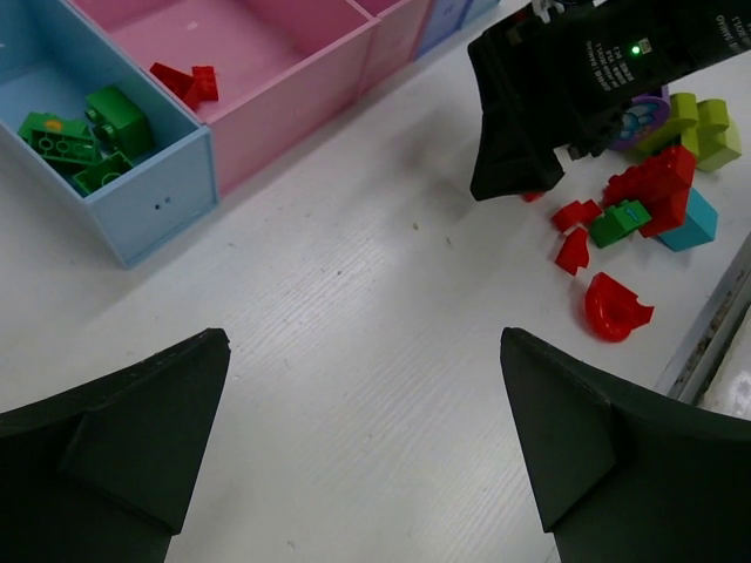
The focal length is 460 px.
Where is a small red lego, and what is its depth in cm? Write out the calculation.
Position in the image: (572, 258)
Edge pixels: (567, 271), (586, 232)
Size in pixels = sqrt((586 - 567)^2 + (271 - 232)^2) = 43 px
Physical size ≈ 3.4 cm
Depth = focal length * physical size / size in pixels = 460 * 3.4 / 43 = 36.4 cm
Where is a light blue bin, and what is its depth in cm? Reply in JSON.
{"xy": [55, 59], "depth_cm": 31.9}
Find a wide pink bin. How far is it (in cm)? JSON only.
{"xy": [272, 41], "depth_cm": 37.7}
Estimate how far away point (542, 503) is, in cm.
11.4
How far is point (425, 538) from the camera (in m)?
0.261
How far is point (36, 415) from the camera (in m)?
0.081
